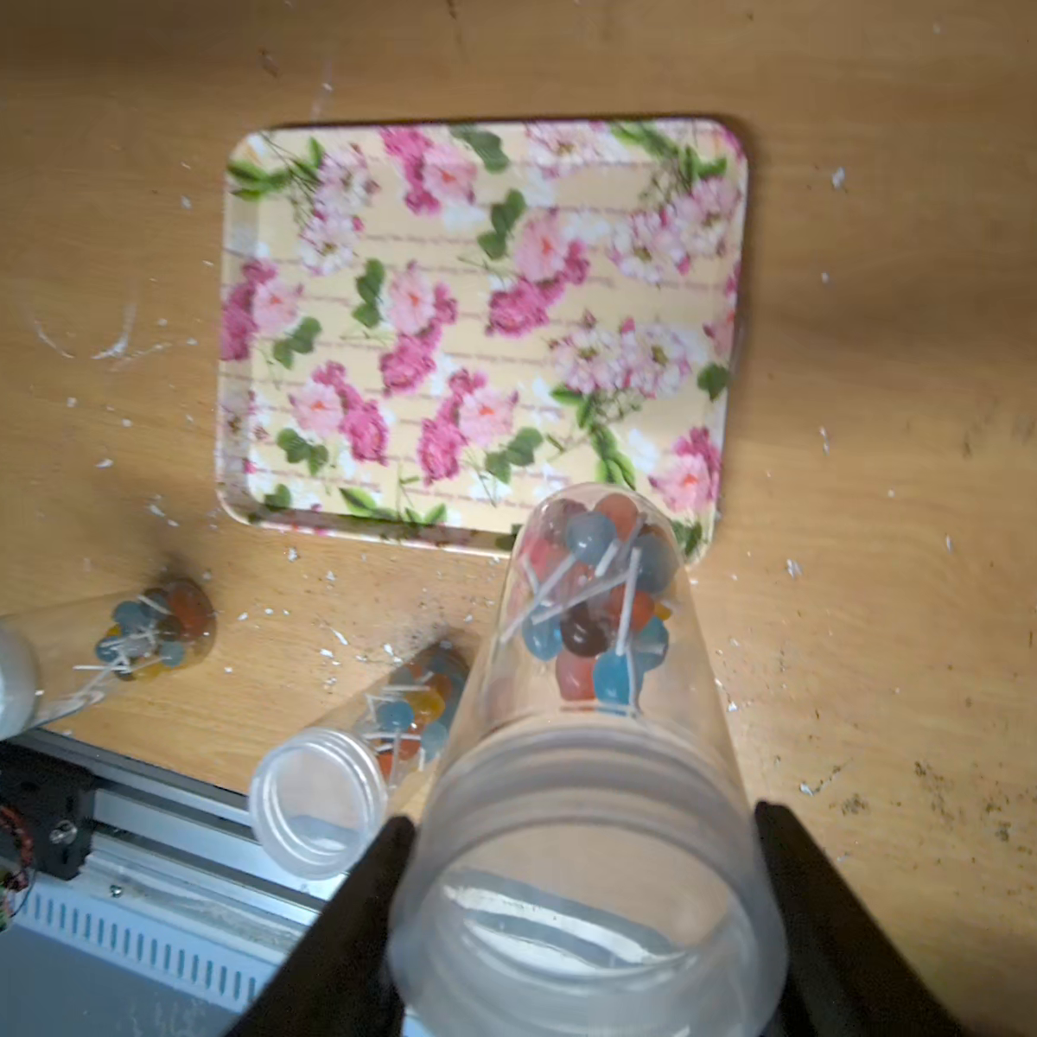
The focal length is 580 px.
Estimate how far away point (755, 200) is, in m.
0.292
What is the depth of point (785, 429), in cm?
29.5
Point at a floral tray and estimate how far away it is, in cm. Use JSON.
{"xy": [482, 286], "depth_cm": 31.9}
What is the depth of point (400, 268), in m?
0.328
